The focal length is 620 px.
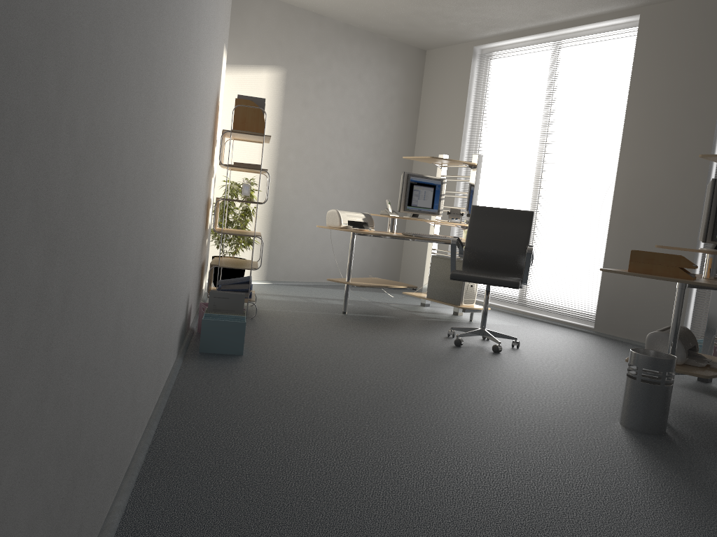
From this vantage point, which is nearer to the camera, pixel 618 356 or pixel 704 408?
pixel 704 408

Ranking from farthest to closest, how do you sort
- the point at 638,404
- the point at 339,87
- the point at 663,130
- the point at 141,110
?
the point at 339,87
the point at 663,130
the point at 638,404
the point at 141,110

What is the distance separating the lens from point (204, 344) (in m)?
3.51

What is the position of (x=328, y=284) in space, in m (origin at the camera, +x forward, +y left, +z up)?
(7.33, 0.35, -0.19)

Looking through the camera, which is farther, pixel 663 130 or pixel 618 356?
pixel 663 130

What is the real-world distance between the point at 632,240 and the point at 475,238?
1.69 meters

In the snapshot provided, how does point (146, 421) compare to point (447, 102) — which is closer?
point (146, 421)

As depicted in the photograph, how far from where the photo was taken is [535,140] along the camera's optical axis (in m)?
6.49

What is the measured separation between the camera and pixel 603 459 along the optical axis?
99.0 inches

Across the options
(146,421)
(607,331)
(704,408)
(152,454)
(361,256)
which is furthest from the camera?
(361,256)

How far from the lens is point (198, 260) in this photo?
13.9 ft

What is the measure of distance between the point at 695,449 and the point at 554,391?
0.85 meters

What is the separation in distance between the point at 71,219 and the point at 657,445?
2.66 meters

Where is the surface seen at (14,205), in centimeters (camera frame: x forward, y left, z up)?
(76, 42, 8)

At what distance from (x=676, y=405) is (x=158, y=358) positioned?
9.27ft

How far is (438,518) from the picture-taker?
6.11 feet

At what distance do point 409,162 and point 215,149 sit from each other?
3.40 m

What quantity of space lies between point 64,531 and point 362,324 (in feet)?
12.7

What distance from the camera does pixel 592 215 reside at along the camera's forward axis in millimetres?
6083

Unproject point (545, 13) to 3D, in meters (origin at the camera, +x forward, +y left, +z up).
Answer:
(6.00, -1.80, 2.47)

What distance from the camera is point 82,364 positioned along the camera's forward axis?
1.20m

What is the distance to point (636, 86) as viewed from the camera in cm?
557

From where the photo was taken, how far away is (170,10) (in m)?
1.89
